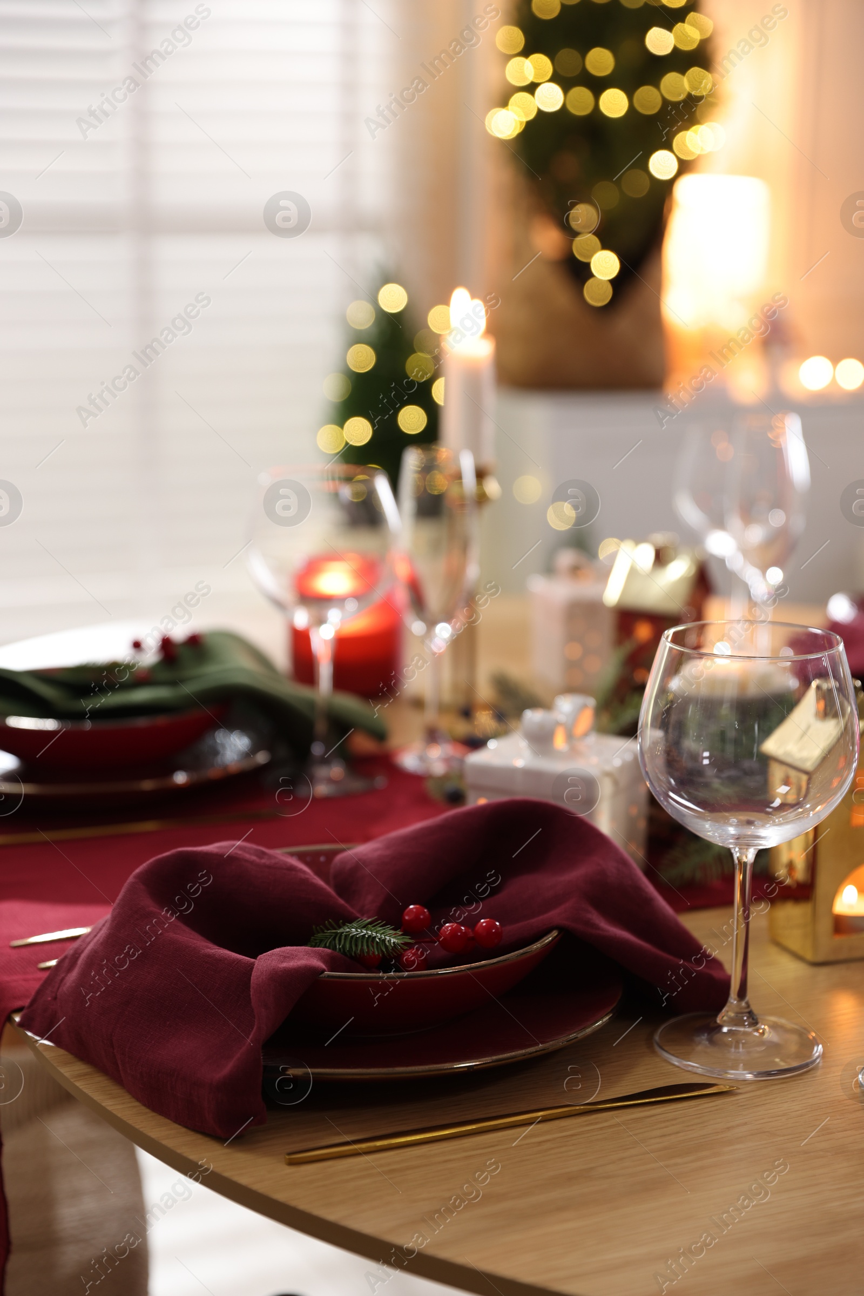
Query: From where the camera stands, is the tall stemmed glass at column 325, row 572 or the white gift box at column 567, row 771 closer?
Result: The white gift box
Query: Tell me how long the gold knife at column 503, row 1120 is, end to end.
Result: 20.8cm
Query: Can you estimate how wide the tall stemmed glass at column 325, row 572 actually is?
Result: 9.7cm
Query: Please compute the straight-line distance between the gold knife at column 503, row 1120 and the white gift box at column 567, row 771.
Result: 28.4cm
